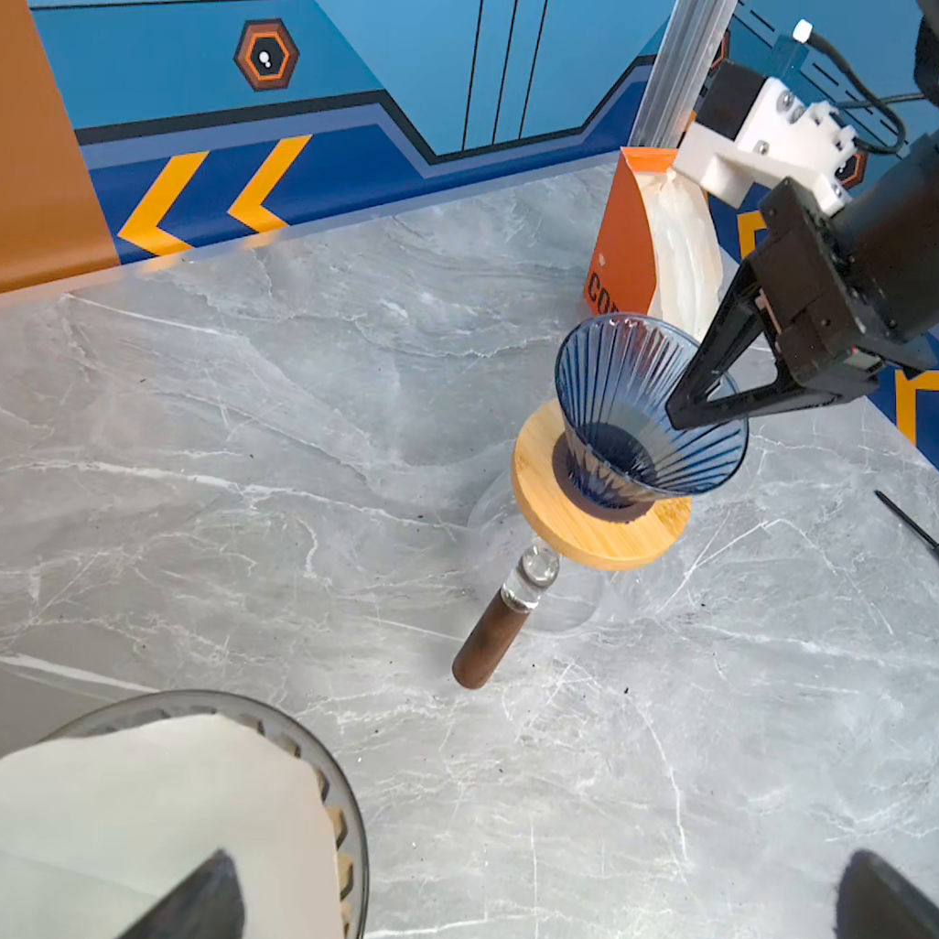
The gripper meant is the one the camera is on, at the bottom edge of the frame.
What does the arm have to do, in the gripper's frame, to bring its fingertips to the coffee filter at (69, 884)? 4.2 inches to the left, 1.6 inches down and 1.2 inches forward
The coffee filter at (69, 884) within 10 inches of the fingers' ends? Yes
